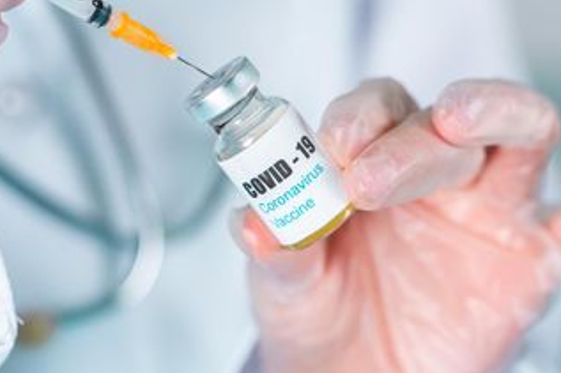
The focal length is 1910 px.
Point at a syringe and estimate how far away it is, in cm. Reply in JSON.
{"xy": [85, 6], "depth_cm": 49.3}
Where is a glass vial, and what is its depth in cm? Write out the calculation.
Pixel: (271, 156)
Edges: (213, 75), (326, 234)
Apparent size = √((326 − 213)² + (234 − 75)²) = 195 px
Real size ≈ 4.8 cm
Distance from the camera = focal length × real size ÷ apparent size = 1910 × 4.8 ÷ 195 = 47.0 cm
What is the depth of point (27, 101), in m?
0.577
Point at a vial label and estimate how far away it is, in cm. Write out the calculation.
Pixel: (289, 181)
Edges: (264, 133), (317, 230)
Apparent size = √((317 − 264)² + (230 − 133)²) = 111 px
Real size ≈ 2.7 cm
Distance from the camera = focal length × real size ÷ apparent size = 1910 × 2.7 ÷ 111 = 46.5 cm
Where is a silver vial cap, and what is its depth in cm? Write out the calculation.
Pixel: (223, 91)
Edges: (190, 114), (253, 66)
Apparent size = √((253 − 190)² + (114 − 66)²) = 79 px
Real size ≈ 2.0 cm
Distance from the camera = focal length × real size ÷ apparent size = 1910 × 2.0 ÷ 79 = 48.4 cm
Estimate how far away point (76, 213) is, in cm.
58.4
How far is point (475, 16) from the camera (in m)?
0.703
